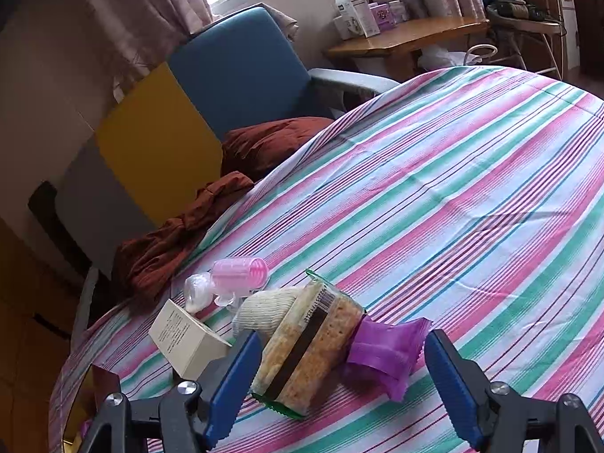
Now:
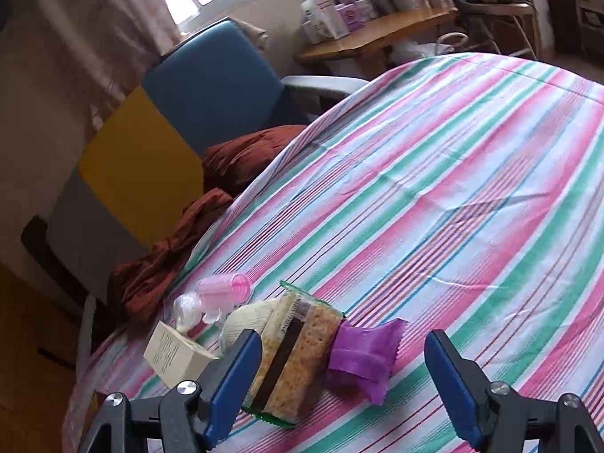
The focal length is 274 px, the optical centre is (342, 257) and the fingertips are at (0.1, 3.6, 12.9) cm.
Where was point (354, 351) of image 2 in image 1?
[377, 346]
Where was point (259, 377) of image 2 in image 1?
[275, 365]
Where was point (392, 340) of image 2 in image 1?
[416, 338]
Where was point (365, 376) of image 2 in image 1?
[387, 372]
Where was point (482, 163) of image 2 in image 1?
[509, 176]
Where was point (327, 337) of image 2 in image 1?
[348, 330]
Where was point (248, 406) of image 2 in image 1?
[261, 394]
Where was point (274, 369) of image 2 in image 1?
[293, 358]
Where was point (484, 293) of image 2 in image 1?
[504, 301]
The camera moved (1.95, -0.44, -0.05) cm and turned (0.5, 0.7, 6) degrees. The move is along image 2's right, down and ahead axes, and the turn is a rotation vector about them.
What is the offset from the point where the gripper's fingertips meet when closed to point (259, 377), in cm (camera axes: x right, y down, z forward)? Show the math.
In image 1: (275, 365)
Lens distortion: too large to triangulate
Depth by eye ≈ 17.8 cm
Right of the camera ≈ -6.0 cm
Down from the camera ≈ 8.7 cm
From the fingertips = (right, down, depth) - fingertips = (-6.0, 8.7, 17.8) - (0.1, 3.6, 12.9) = (-6.1, 5.1, 4.9) cm
Between the fingers? no
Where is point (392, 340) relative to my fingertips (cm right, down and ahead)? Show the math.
In image 1: (416, 338)
Lens distortion: too large to triangulate
Depth by eye ≈ 17.1 cm
Right of the camera ≈ 3.3 cm
Down from the camera ≈ 5.4 cm
From the fingertips = (right, down, depth) - fingertips = (3.3, 5.4, 17.1) - (0.1, 3.6, 12.9) = (3.2, 1.8, 4.2) cm
Between the fingers? no
